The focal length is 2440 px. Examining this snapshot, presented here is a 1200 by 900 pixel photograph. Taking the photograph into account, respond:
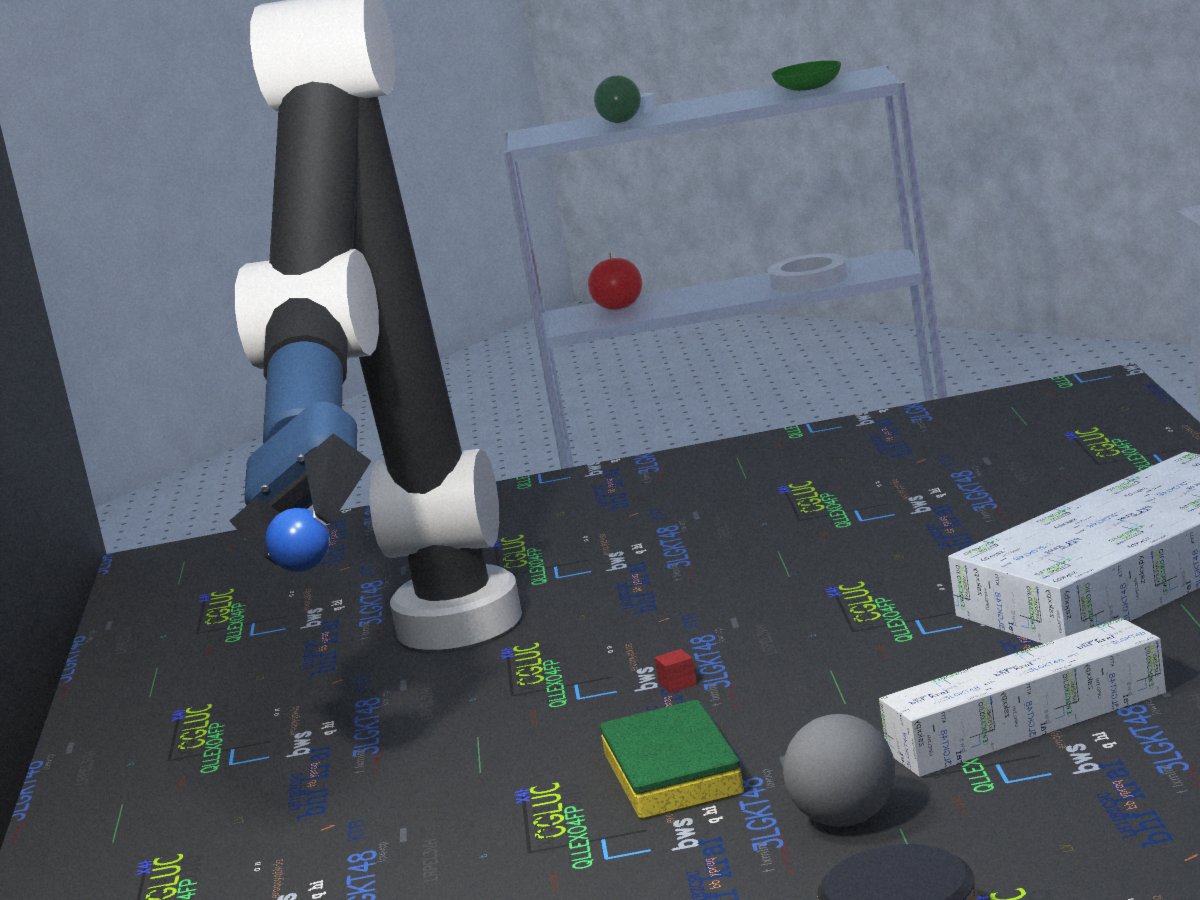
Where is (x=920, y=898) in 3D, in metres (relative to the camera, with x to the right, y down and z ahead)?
(0.170, 0.238, 1.293)

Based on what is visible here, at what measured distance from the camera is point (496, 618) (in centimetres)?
183.5

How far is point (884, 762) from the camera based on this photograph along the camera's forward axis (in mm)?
1437

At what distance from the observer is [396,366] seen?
1765 millimetres

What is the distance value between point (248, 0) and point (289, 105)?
3.623 m

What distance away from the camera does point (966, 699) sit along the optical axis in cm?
150.7

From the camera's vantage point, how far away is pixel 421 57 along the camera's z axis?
5.551 m

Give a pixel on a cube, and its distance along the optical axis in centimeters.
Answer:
(675, 671), 168.8 centimeters

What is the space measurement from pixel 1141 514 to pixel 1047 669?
0.804ft

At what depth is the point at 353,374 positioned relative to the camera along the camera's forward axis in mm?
5493

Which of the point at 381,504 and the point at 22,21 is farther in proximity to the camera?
the point at 22,21

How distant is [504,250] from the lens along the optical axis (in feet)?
19.013

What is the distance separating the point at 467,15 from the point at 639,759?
4.285 m

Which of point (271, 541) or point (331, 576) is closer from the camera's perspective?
point (271, 541)

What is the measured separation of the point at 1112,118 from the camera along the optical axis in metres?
4.760

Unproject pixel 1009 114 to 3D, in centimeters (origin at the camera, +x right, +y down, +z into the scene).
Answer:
(82.7, -67.8, 492.3)

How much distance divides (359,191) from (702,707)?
436 millimetres

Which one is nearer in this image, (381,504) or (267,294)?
(267,294)
